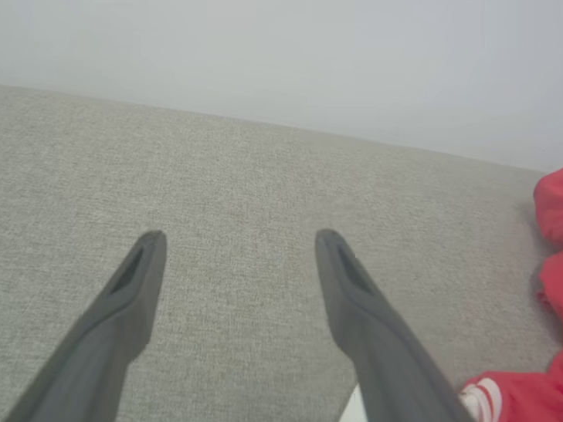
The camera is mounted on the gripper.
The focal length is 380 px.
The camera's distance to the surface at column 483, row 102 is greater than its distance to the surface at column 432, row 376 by 517 mm.
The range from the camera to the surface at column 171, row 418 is 148 mm.
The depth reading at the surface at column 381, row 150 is 403 mm.
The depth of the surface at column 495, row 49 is 537 mm.
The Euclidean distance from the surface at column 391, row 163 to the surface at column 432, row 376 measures 330 mm.
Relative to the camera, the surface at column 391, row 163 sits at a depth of 378 mm.
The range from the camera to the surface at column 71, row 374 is 59 mm.
